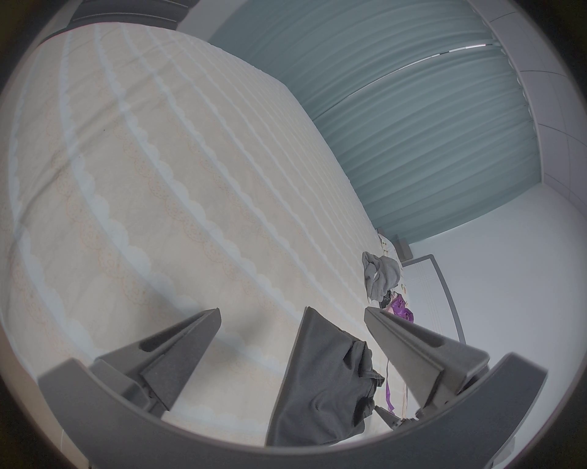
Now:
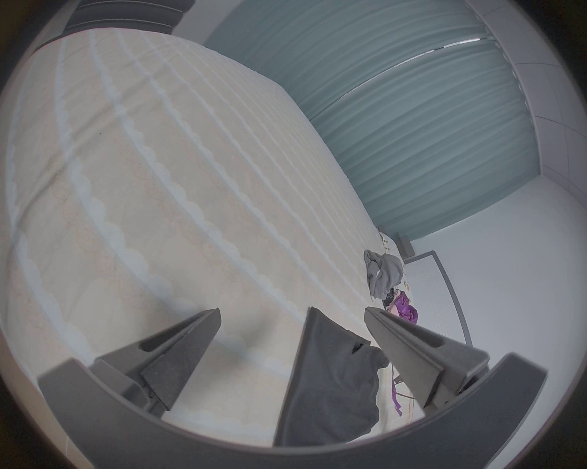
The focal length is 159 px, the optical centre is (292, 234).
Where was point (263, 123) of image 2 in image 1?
[266, 123]
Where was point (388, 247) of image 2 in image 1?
[387, 250]
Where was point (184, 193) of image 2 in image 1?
[187, 192]
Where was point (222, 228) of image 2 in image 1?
[223, 227]
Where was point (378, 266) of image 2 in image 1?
[375, 268]
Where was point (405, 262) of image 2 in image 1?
[403, 265]
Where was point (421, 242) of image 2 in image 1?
[419, 245]
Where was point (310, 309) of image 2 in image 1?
[307, 309]
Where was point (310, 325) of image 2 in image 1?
[306, 325]
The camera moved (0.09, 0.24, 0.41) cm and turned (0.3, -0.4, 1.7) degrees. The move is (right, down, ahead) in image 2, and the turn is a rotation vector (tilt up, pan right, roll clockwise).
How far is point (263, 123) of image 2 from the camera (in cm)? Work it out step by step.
In image 1: (266, 123)
Lens distortion: too large to triangulate
Depth ≈ 36.1 cm
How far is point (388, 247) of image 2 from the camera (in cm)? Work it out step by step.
In image 1: (387, 250)
Lens distortion: too large to triangulate
Depth ≈ 121.2 cm
